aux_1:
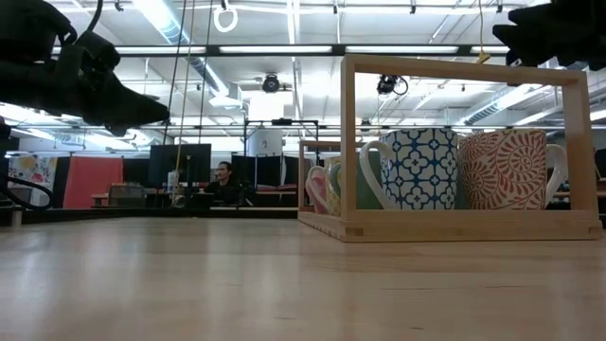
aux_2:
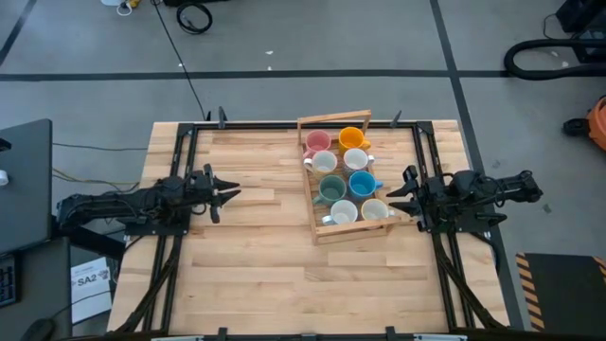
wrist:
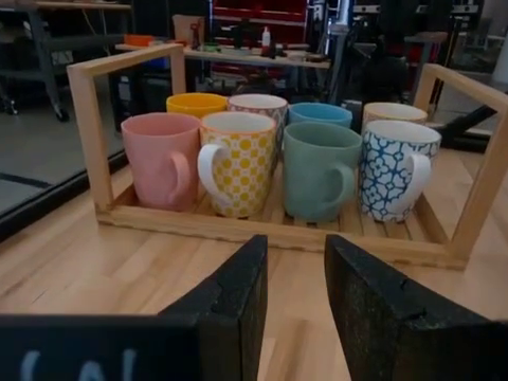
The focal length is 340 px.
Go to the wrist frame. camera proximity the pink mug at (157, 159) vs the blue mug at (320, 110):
the pink mug
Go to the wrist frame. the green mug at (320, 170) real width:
7.5 centimeters
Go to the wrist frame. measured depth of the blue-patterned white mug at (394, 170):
37.4 centimeters
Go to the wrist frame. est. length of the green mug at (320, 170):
12.1 centimeters
